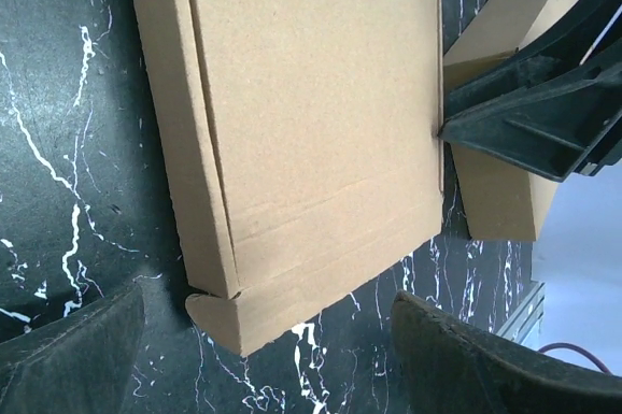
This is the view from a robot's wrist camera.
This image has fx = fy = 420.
sideways move to the cardboard at (297,95) (centimeters; count right as positive):
1.3
the box at (506,199) side relative to gripper (left/right):
right
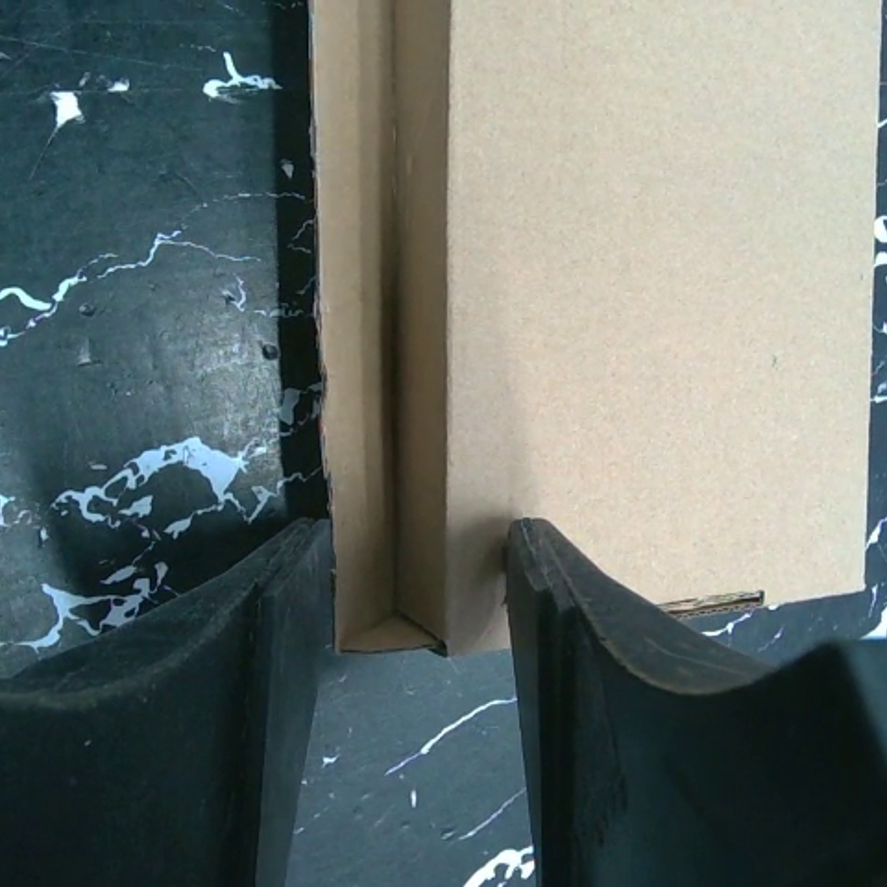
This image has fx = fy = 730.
sideways move to the cardboard at (621,300) (centimeters; count right as positive):
4.5
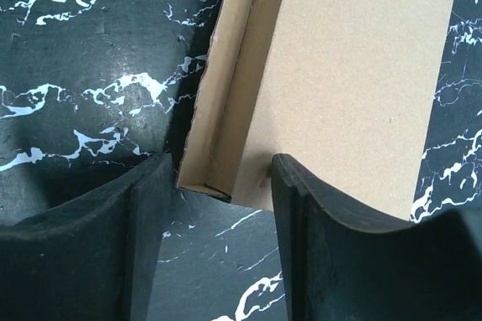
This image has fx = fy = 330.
sideways move to the cardboard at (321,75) (centimeters; use signs: + is right):
5.1
